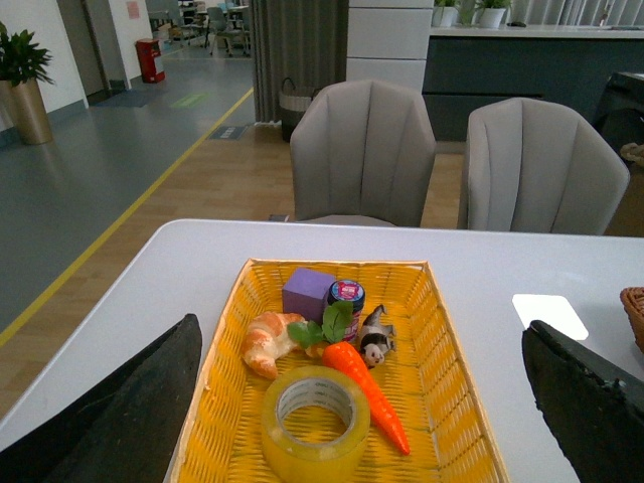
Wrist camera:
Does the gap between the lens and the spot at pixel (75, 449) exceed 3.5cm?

yes

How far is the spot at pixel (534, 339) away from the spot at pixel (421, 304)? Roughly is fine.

48cm

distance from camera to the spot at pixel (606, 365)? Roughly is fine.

8cm

